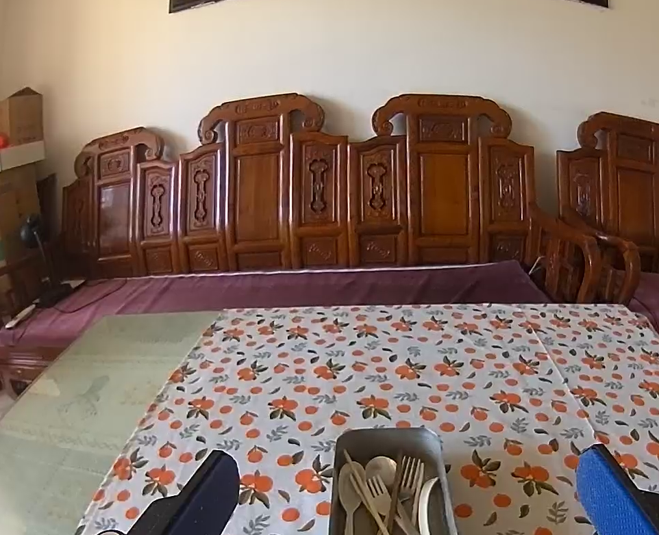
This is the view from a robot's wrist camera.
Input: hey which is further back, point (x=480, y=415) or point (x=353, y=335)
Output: Point (x=353, y=335) is deeper.
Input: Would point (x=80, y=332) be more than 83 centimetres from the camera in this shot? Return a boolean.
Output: true
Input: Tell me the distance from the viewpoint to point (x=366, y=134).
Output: It's about 158 centimetres away.
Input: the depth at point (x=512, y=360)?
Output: About 68 centimetres.
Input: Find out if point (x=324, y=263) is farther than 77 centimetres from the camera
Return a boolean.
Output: true
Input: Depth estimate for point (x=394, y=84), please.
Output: Estimated at 151 centimetres.
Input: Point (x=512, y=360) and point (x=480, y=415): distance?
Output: Best guess: 17 centimetres.
